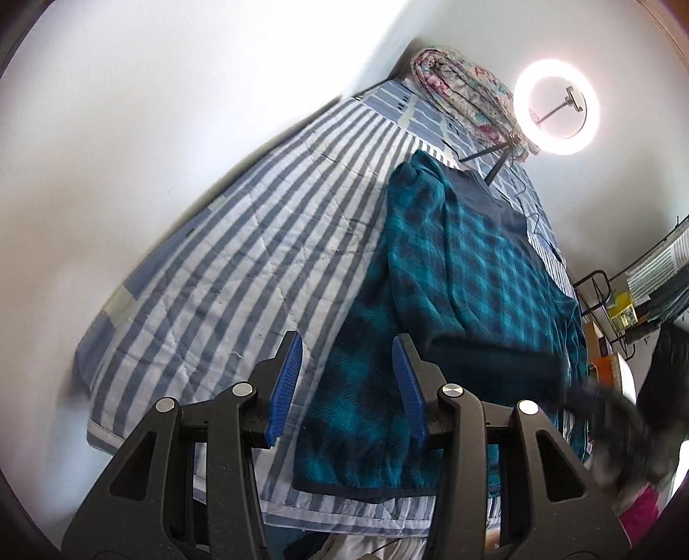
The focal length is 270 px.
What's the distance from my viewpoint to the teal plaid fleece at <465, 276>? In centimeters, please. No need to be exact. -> 40 cm.
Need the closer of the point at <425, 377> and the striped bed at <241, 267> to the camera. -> The point at <425, 377>.
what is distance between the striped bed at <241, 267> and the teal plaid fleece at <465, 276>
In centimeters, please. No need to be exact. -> 33 cm.
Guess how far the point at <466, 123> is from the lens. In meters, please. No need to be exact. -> 1.12 m.
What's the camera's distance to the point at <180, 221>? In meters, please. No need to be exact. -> 0.26 m.
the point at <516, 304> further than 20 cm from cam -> Yes.
